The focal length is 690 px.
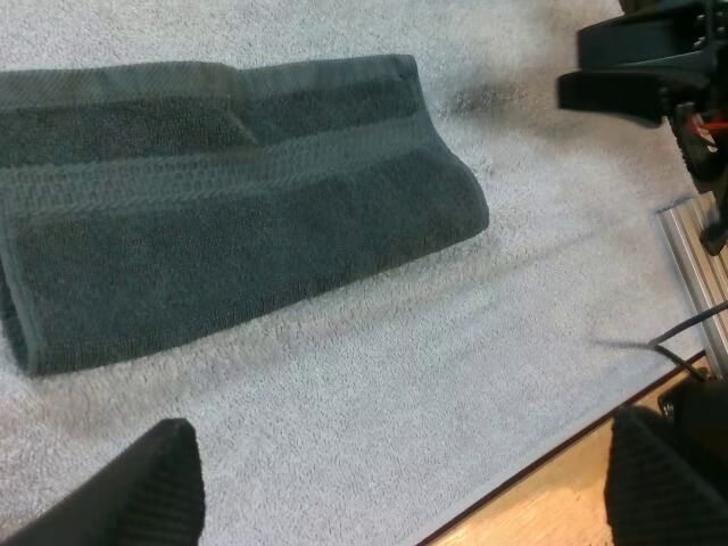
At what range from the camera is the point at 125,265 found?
13.53 inches

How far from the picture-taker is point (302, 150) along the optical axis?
41.6 cm

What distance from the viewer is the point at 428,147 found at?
0.475 meters

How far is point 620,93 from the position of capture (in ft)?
1.319

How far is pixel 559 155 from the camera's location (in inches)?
21.93

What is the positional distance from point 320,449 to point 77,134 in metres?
0.205

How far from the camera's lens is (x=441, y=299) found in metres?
0.451

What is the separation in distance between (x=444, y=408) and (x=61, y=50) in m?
0.291

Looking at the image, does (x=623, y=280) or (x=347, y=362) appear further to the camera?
(x=623, y=280)

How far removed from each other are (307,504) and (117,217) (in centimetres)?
17.7

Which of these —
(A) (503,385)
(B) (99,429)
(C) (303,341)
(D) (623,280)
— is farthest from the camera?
(D) (623,280)

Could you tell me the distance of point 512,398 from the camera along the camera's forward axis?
0.465m

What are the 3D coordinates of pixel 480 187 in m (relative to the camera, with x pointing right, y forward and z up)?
(0.073, 0.495, 0.070)

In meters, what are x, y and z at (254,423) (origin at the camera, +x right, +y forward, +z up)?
(-0.064, 0.361, -0.072)

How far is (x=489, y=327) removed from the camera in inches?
18.45

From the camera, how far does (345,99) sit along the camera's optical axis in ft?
1.456

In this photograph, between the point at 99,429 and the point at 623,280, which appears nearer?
the point at 99,429

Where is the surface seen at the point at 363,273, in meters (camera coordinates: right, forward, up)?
(-0.009, 0.418, 0.007)

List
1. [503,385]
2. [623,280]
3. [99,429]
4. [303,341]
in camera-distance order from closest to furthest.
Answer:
[99,429], [303,341], [503,385], [623,280]

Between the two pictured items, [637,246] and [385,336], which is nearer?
[385,336]

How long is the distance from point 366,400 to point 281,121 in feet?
0.567

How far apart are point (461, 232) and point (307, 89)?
13.8cm
